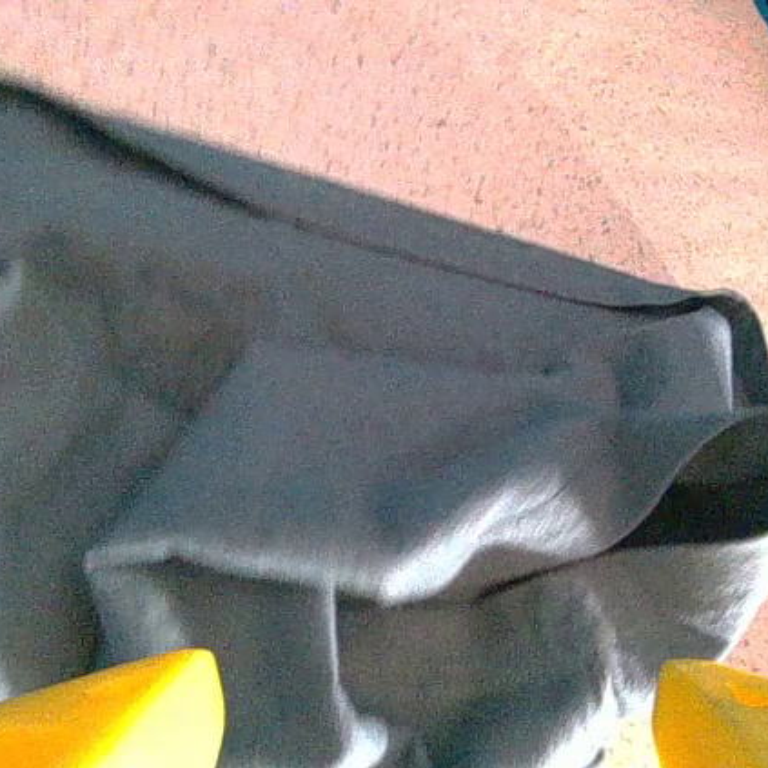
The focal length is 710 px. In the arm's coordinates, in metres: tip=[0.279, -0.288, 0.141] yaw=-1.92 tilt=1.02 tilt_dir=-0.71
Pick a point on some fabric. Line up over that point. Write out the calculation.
Fabric: at (429, 467)
Spot straight below the gripper: (281, 721)
Error right in the picture ≈ 0.031 m
Error up in the picture ≈ 0.061 m
Picture right, in the arm's axes = (cos(yaw), sin(yaw)) = (cos(-1.92), sin(-1.92)) = (-0.342, -0.940)
Picture up, in the arm's axes = (-sin(yaw), cos(yaw)) = (0.940, -0.342)
Move = error right × picture right + error up × picture up = 0.031 × (-0.342, -0.940) + 0.061 × (0.940, -0.342) = (0.047, -0.050) m
New position = tip + move = (0.279, -0.288) + (0.047, -0.050) = (0.326, -0.338) m
Distance to move = √(0.047² + (-0.050)²) = 0.069 m
Lined up before moving (within 0.02 m)? 0.069 ≥ 0.02, so no
